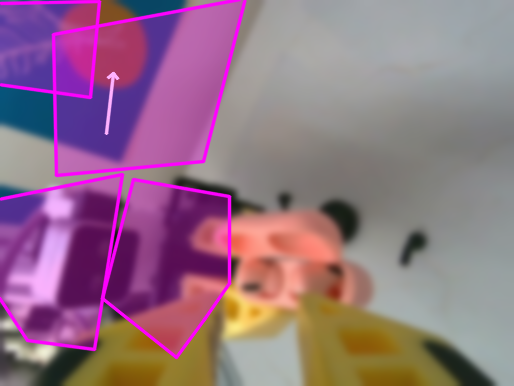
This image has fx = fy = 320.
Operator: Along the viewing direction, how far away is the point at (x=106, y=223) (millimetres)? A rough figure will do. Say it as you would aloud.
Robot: one hundred seventy-three millimetres
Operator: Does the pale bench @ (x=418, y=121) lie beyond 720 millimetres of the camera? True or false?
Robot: false
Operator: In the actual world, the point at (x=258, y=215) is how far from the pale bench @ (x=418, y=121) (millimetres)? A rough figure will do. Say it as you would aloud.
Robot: two hundred thirty-nine millimetres
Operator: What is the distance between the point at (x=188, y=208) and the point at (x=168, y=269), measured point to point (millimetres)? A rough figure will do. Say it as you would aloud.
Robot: forty-three millimetres
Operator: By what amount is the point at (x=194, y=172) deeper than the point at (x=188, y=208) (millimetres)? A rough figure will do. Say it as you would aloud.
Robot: four hundred eighty-two millimetres
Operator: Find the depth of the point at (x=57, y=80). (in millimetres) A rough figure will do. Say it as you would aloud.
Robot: six hundred thirteen millimetres
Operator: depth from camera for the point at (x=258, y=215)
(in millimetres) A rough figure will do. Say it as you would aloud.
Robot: one hundred thirty-six millimetres
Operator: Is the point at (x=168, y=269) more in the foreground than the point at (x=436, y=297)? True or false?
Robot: true
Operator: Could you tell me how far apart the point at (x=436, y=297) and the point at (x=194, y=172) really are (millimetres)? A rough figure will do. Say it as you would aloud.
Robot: five hundred forty-five millimetres
